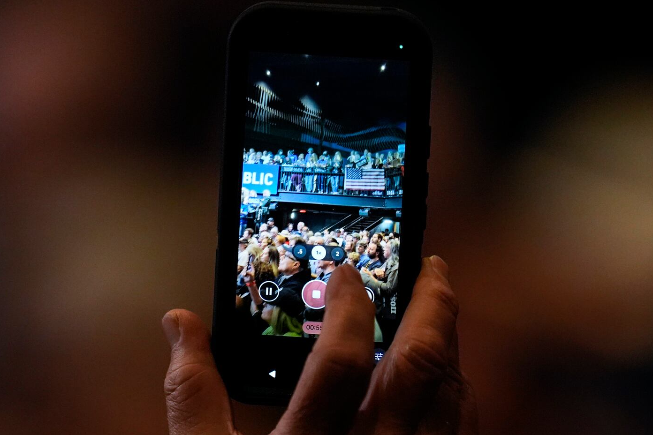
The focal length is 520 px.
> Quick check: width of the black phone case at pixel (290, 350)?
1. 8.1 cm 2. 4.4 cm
1
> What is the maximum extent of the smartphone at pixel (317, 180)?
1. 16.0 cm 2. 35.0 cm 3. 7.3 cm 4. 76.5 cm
1
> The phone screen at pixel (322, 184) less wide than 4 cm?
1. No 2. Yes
1
